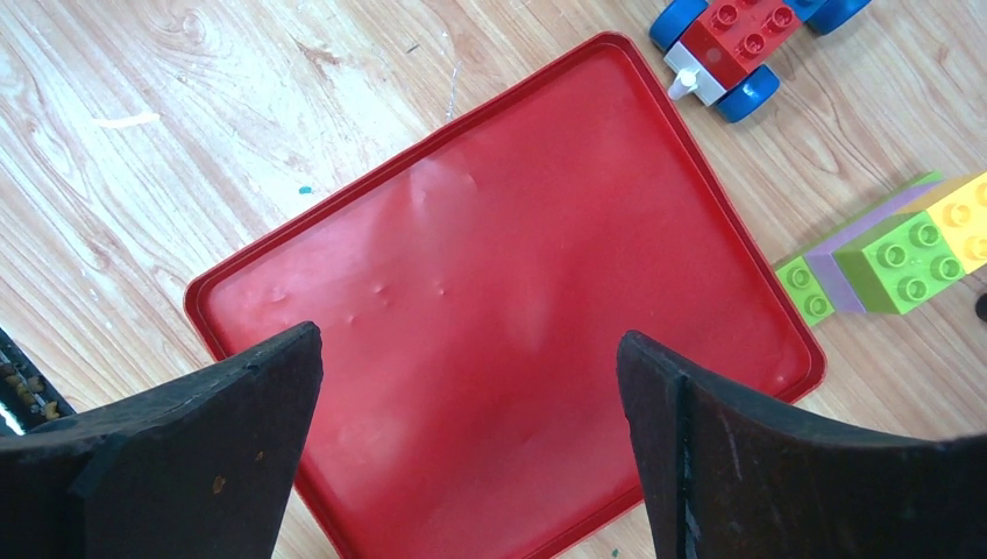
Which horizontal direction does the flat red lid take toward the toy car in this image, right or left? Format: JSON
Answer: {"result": "right"}
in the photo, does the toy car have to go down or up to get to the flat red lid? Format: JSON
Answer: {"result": "down"}
